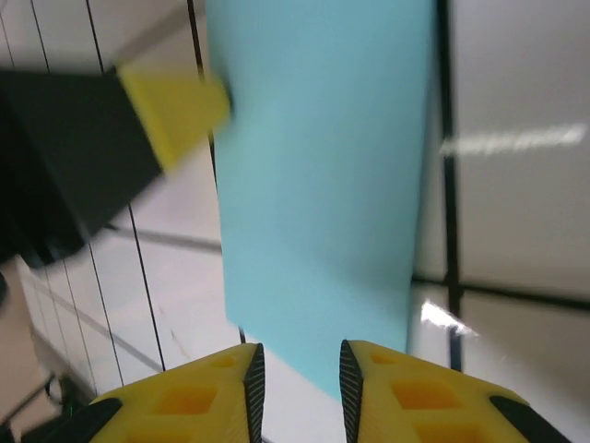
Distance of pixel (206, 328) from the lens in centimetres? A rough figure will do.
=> 20
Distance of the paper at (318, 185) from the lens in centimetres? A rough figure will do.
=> 12
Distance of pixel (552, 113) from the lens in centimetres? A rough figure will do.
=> 7
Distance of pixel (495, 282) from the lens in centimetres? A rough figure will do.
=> 9
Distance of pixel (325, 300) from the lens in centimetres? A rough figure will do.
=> 13
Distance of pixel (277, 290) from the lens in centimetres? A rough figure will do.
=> 15
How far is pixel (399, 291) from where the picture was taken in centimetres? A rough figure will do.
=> 11
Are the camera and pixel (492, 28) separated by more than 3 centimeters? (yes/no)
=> yes
